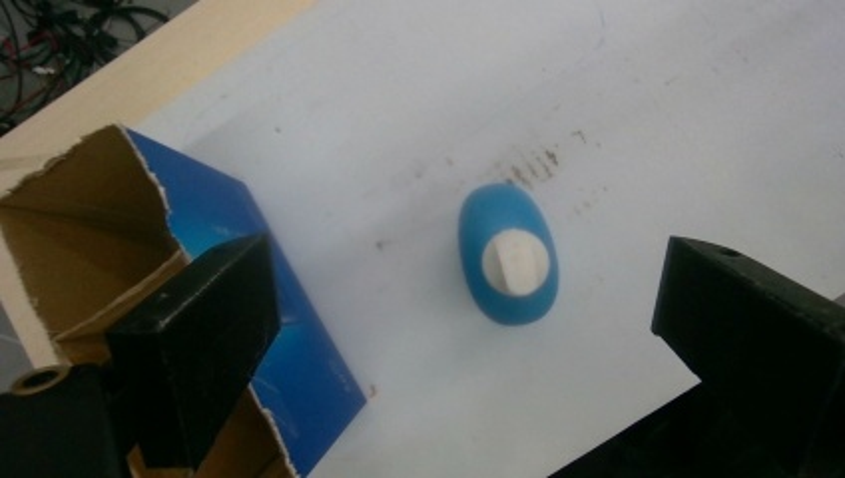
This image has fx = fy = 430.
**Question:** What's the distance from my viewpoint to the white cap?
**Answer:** About 20.6 cm

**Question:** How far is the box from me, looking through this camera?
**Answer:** About 35.1 cm

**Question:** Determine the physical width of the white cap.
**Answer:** About 3.2 cm

